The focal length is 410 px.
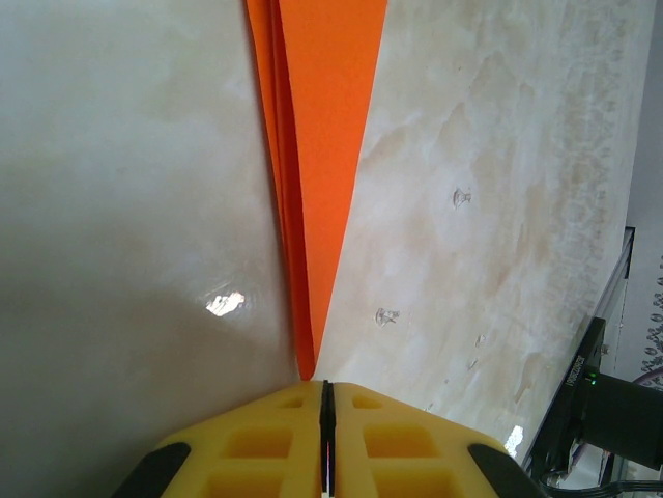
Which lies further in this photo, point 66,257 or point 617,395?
point 617,395

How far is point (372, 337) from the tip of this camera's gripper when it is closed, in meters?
0.026

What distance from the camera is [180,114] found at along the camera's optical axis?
0.063 metres

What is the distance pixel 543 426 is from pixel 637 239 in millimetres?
383

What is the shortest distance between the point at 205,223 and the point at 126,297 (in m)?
0.017

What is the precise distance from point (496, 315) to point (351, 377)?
0.108m

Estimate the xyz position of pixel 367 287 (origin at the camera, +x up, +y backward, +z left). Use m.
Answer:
(-0.009, -0.108, -0.011)

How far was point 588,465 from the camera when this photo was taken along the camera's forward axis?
423mm

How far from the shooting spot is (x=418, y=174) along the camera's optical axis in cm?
11.8

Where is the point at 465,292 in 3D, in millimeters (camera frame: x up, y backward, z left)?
(-15, -157, -54)

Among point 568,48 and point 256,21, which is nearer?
point 256,21

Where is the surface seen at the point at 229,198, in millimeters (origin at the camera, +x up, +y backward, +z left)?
(10, -72, 17)

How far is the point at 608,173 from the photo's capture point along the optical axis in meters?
0.349

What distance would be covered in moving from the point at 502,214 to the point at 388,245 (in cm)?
8.6

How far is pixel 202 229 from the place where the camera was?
0.227ft

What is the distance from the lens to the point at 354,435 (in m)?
0.067

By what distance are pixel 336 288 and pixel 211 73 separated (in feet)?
0.178

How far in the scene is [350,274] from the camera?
0.334ft

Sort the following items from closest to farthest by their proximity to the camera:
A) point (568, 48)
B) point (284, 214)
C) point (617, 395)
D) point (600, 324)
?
point (284, 214) < point (568, 48) < point (617, 395) < point (600, 324)

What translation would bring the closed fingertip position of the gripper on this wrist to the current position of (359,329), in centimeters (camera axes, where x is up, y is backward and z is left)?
(1.4, -1.5, -0.9)

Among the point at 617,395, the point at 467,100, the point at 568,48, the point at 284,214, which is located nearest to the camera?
the point at 284,214

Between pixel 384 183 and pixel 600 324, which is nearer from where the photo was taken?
pixel 384 183

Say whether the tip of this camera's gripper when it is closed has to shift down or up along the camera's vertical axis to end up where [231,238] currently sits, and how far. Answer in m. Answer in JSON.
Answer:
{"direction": "up", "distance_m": 0.037}

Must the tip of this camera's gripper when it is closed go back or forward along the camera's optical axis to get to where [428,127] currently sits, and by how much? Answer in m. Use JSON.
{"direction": "forward", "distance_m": 0.025}

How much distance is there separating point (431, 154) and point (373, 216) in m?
0.033

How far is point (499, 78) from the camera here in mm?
150

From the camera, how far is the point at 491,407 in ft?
0.673
